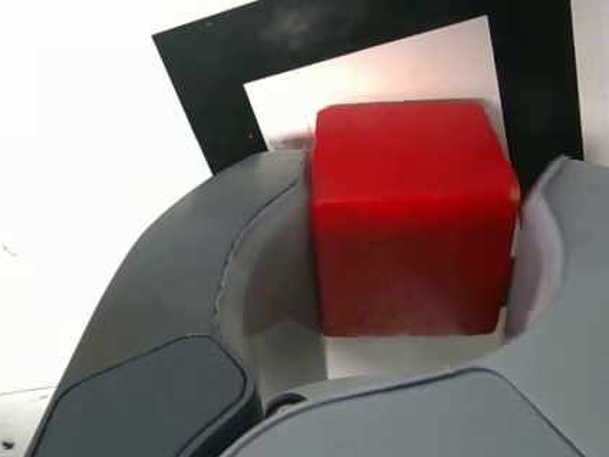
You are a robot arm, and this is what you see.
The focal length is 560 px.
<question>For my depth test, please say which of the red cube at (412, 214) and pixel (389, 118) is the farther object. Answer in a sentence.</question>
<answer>Comparing how far the red cube at (412, 214) and pixel (389, 118) are from the camera, the farther is pixel (389, 118).</answer>
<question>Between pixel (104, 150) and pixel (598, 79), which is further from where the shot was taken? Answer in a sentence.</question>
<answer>Given pixel (598, 79) and pixel (104, 150), the farther one from the lens is pixel (104, 150).</answer>
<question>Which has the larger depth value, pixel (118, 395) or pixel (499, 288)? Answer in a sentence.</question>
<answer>Of pixel (118, 395) and pixel (499, 288), the camera is farther from pixel (499, 288).</answer>
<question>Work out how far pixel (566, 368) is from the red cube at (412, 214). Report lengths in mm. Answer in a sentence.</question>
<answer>The distance separating pixel (566, 368) and the red cube at (412, 214) is roughly 48 millimeters.</answer>
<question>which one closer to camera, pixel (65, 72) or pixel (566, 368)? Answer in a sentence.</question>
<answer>Of pixel (65, 72) and pixel (566, 368), nearest the camera position is pixel (566, 368).</answer>
